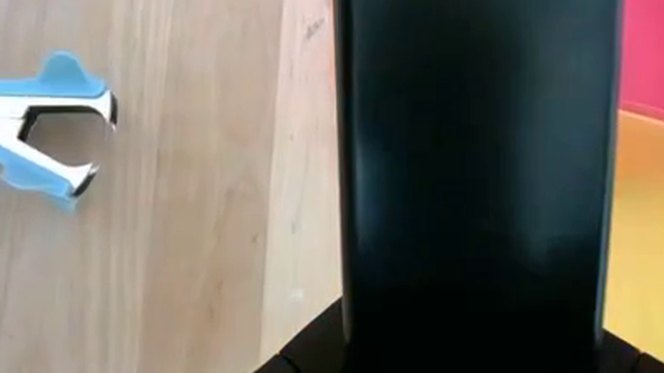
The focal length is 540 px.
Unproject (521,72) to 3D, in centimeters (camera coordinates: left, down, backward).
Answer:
(-2.1, -1.3, -5.9)

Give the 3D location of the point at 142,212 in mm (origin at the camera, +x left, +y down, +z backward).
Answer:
(75, 11, -224)

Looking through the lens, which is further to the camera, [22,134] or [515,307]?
[22,134]

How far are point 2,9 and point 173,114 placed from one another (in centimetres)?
7.1

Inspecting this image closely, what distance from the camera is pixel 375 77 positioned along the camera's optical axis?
0.061m

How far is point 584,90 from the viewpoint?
0.059 meters

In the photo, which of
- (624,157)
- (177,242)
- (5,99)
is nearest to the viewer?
(5,99)

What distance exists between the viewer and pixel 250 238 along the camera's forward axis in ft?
0.776

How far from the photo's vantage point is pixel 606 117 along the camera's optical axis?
6.0cm

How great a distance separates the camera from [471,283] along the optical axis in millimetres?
64

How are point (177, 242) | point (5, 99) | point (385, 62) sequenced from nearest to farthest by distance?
1. point (385, 62)
2. point (5, 99)
3. point (177, 242)

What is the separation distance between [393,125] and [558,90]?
19 mm

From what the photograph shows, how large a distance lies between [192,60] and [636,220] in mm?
272

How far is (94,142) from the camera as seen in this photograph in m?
0.222

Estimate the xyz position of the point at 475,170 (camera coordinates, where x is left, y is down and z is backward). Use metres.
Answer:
(-0.017, -0.002, -0.062)

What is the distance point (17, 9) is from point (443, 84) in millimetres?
216

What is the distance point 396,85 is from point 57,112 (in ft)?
0.595

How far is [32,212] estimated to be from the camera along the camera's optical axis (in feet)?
0.690

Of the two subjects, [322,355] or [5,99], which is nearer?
[322,355]

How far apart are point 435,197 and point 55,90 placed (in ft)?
0.588

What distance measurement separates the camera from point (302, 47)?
0.857 feet

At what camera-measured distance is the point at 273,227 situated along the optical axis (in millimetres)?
241

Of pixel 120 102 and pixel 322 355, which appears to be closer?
pixel 322 355
